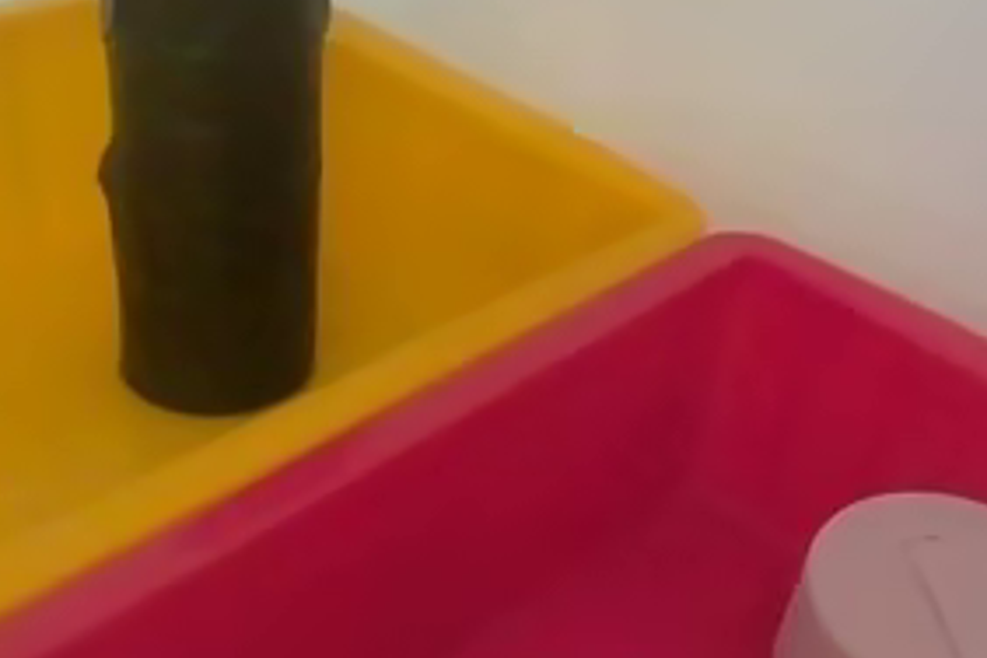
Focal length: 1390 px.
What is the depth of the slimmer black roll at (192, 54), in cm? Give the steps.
Real size ≈ 4.3 cm
Endpoints: (106, 54), (320, 54)
Size in pixels = 320 - 106 = 214 px
Depth = focal length * real size / size in pixels = 1390 * 4.3 / 214 = 27.9 cm
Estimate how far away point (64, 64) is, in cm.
35.2
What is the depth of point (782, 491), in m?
0.327
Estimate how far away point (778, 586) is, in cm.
32.5
